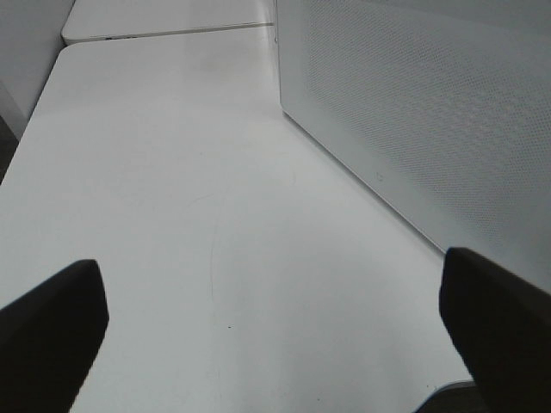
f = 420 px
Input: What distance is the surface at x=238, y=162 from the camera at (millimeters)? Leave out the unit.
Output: 509
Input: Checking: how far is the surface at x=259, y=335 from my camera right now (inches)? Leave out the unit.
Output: 14.7
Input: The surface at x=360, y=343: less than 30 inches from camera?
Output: Yes
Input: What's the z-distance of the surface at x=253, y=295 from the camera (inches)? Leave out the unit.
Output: 15.7
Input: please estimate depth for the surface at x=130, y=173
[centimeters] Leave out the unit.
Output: 50.8
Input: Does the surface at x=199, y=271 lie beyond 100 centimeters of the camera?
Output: No
